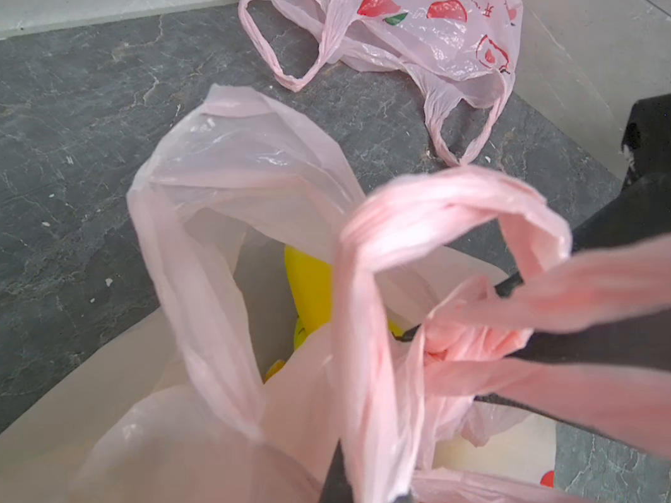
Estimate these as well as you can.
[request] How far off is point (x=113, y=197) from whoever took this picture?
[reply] Maybe 37.0 cm.
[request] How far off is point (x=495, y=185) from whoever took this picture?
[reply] Maybe 7.8 cm.
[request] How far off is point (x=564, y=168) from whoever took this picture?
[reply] Maybe 57.3 cm.
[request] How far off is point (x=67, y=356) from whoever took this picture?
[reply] Maybe 30.0 cm.
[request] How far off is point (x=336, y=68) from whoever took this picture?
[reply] Maybe 55.1 cm.
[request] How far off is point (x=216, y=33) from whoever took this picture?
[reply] Maybe 52.7 cm.
